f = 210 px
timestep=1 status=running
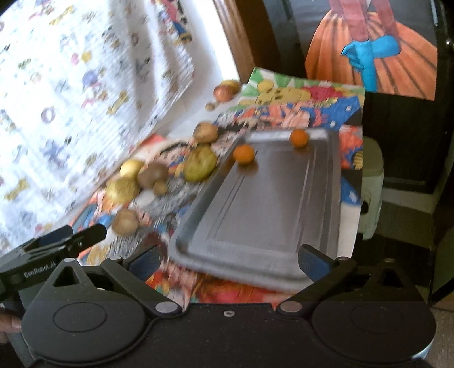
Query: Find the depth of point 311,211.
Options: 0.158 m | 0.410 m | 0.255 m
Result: 0.255 m
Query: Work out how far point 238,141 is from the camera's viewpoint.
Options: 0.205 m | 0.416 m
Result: 0.416 m
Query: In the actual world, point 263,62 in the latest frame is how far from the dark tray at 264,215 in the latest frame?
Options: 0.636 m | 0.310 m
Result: 0.636 m
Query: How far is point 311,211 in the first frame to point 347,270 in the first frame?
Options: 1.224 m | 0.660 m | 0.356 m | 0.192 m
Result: 0.192 m
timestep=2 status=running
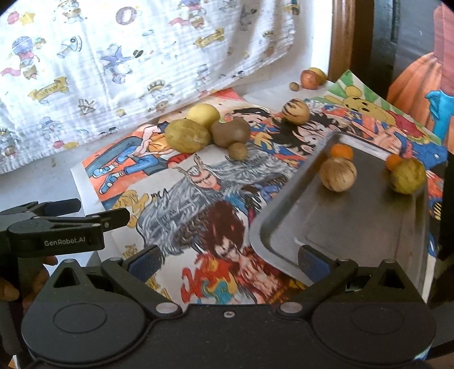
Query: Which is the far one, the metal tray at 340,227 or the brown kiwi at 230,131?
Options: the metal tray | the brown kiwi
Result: the brown kiwi
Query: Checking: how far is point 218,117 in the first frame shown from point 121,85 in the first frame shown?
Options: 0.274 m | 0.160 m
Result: 0.274 m
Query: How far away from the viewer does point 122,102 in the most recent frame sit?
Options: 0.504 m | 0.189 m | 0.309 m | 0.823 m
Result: 0.309 m
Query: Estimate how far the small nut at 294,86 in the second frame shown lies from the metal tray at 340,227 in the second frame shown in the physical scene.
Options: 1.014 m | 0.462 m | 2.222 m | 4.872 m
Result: 0.462 m
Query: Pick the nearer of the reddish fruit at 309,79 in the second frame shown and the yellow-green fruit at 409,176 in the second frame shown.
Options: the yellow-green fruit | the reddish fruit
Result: the yellow-green fruit
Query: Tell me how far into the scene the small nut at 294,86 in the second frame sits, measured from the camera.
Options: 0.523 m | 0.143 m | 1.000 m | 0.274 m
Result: 0.523 m
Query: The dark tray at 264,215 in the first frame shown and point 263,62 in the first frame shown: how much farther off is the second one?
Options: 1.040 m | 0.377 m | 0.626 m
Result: 0.377 m
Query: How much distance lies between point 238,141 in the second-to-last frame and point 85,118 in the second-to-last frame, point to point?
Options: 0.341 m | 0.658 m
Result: 0.341 m
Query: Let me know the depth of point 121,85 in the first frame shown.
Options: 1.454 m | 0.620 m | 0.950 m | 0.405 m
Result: 0.405 m
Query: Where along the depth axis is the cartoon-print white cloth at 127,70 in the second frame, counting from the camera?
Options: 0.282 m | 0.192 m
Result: 0.282 m
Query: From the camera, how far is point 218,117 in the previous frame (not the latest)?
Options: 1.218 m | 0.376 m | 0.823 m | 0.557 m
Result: 0.557 m
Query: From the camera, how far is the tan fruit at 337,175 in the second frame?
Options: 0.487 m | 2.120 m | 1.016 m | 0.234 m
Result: 0.234 m
